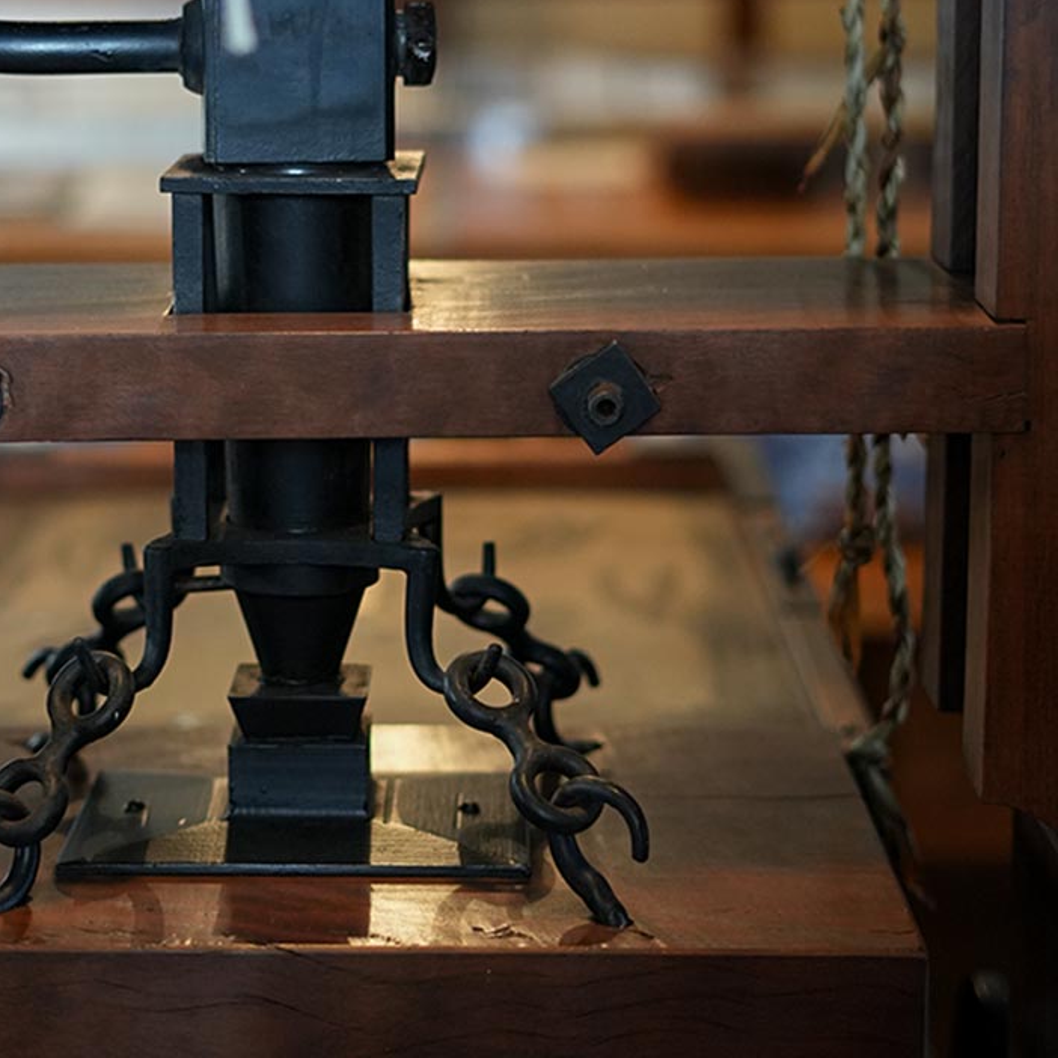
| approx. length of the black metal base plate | 0.2 m |
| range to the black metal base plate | 1.7 m |
